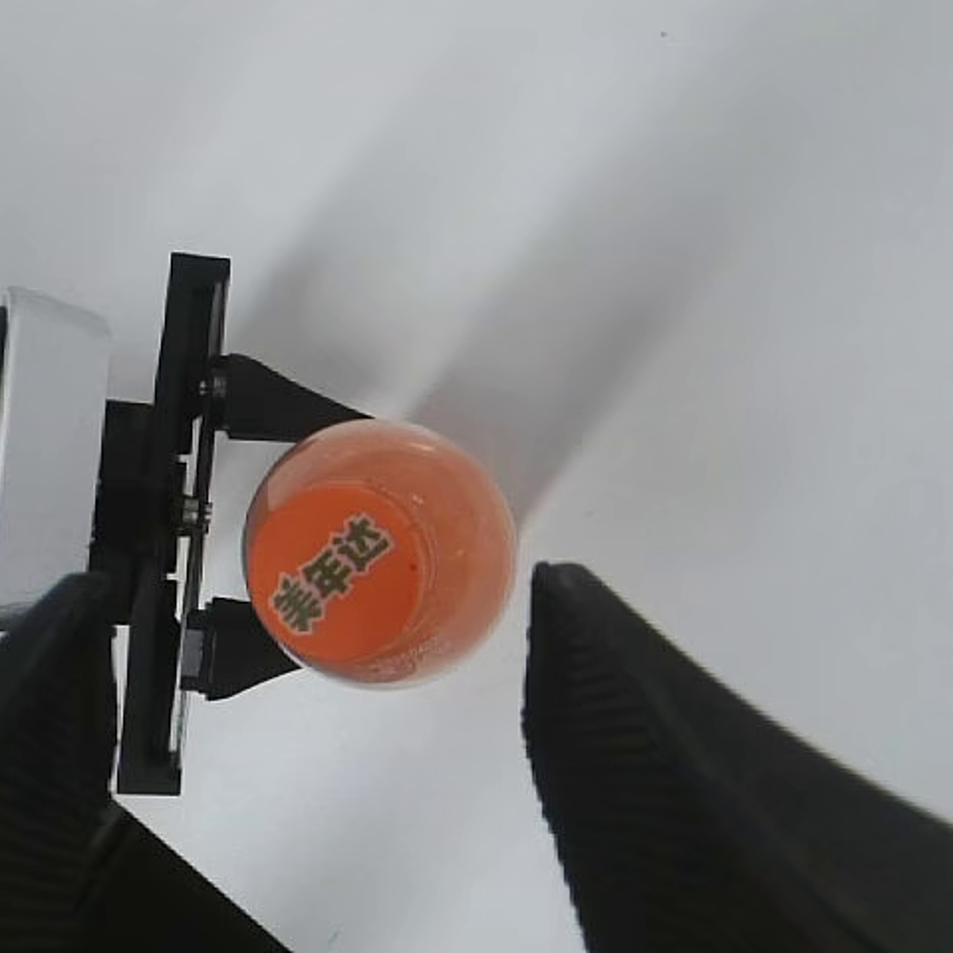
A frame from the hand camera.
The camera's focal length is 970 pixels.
Measure the sideways offset of the orange label @ (338, 554) from the jaws. Tell me briefly.
0.3 centimetres right.
How far does the arm still need to advance before the fingertips are even with the orange label @ (338, 554)? Tell me briefly.
Around 4.0 centimetres forward.
How far away along the pointing direction is the bottle @ (378, 531) from the gripper fingertips? Tell me briefly.
Roughly 4.2 centimetres ahead of the tips.
Relative to the gripper, how far over to the left or right is the bottle @ (378, 531)? Tell me briefly.
It's 1.0 centimetres right.
